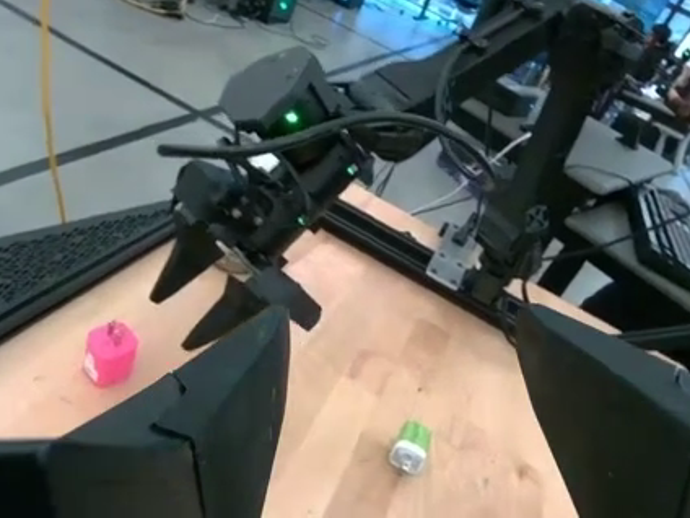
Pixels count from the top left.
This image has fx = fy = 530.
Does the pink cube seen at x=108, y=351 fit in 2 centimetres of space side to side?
No
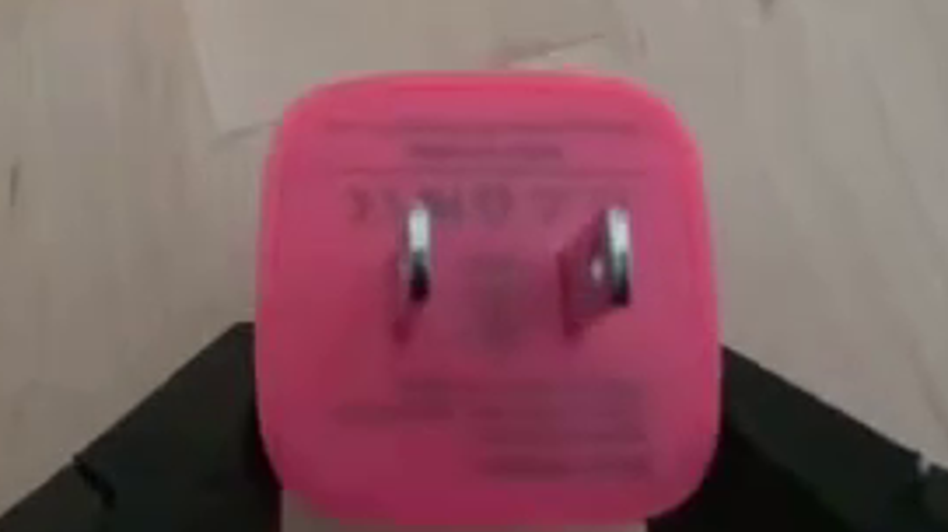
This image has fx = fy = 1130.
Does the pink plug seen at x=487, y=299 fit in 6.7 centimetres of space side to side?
Yes
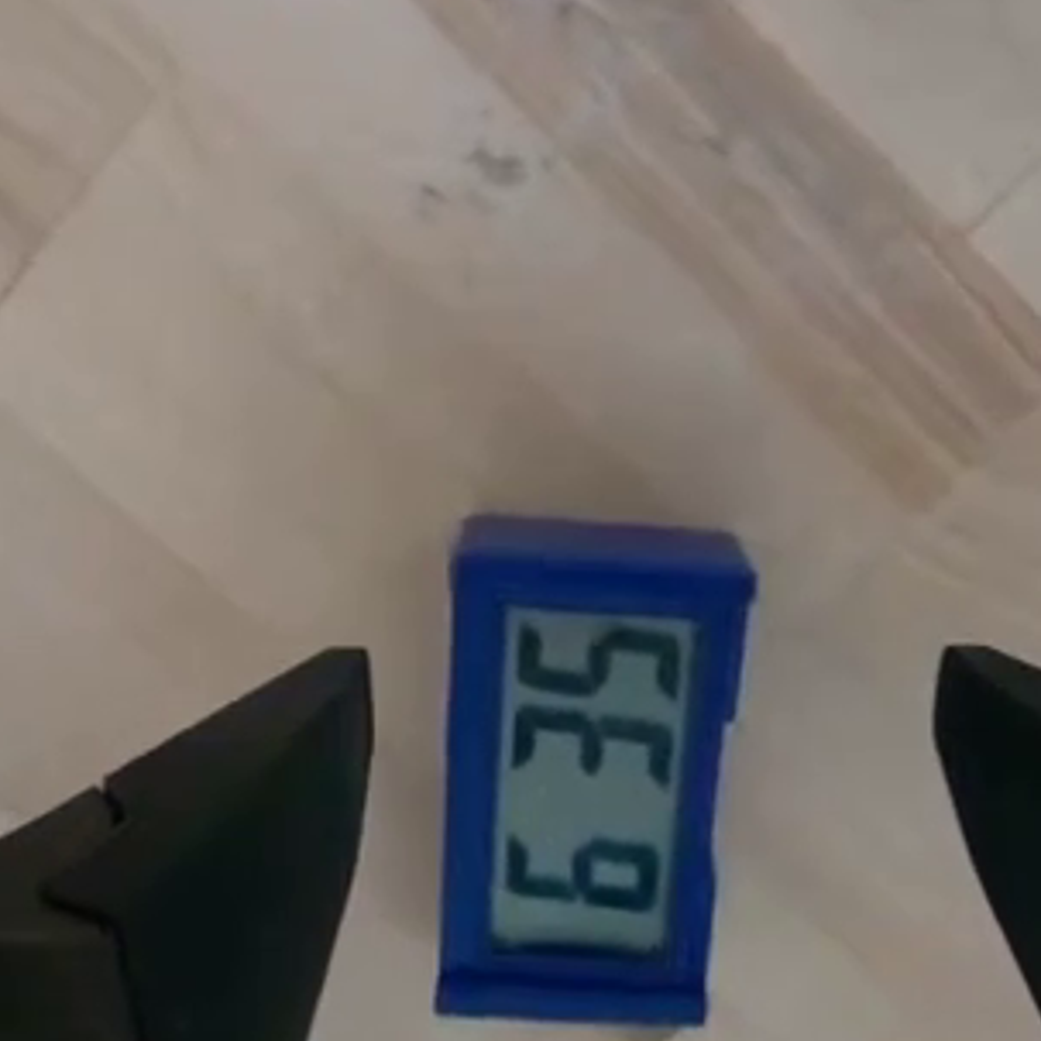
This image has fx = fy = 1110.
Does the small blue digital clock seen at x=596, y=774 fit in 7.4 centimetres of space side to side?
Yes
